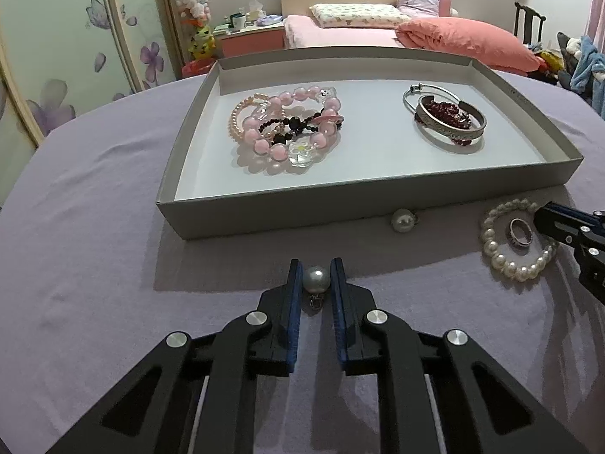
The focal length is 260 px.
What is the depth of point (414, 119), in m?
0.211
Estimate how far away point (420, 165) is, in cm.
17.4
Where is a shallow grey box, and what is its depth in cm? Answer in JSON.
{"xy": [292, 199], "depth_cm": 12.1}
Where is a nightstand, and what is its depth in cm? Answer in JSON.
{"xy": [254, 38], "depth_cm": 149.5}
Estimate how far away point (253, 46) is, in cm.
153.9
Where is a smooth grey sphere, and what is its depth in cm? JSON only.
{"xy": [316, 277], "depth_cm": 11.5}
